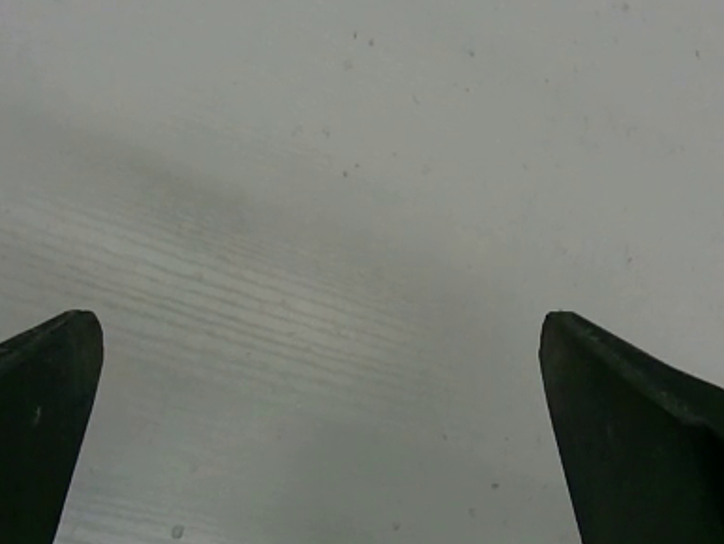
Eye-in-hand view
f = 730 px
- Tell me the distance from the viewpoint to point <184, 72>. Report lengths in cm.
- about 25.5 centimetres
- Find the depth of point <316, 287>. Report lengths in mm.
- about 273 millimetres
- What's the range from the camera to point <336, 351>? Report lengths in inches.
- about 10.8 inches
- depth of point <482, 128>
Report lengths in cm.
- about 32.2 centimetres
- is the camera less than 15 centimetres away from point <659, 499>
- yes
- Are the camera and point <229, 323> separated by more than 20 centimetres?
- yes
